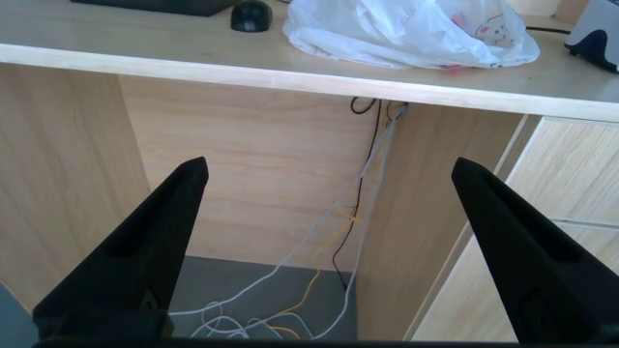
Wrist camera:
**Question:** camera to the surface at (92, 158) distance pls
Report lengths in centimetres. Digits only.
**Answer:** 77.5

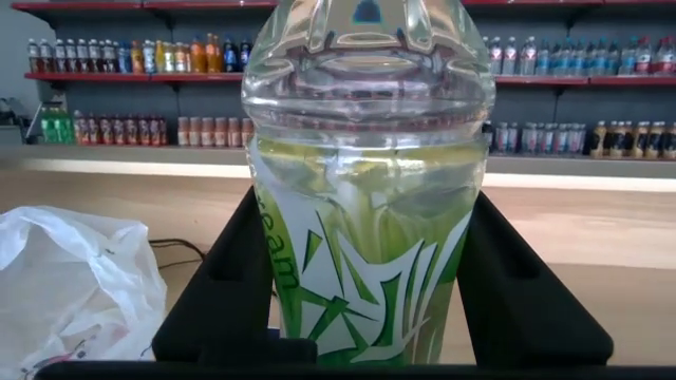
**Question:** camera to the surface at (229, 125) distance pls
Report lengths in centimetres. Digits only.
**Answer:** 202.7

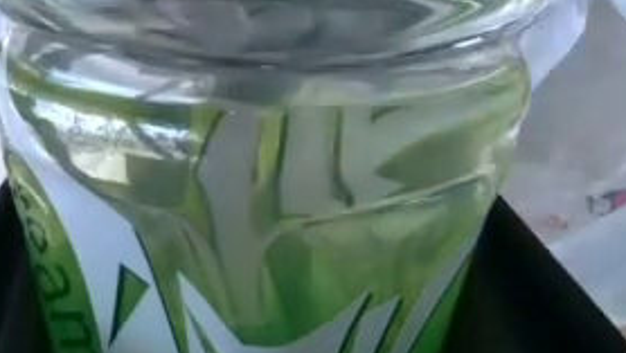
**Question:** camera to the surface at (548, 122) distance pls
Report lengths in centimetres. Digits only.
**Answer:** 60.1

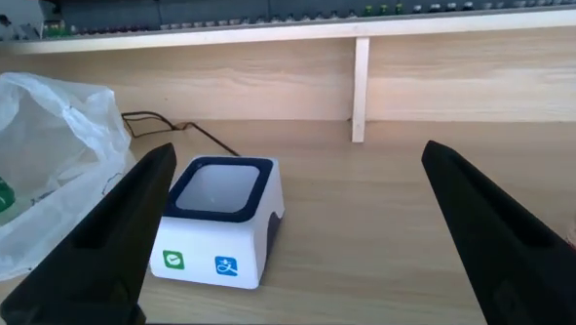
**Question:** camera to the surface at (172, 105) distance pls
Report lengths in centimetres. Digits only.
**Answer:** 63.0

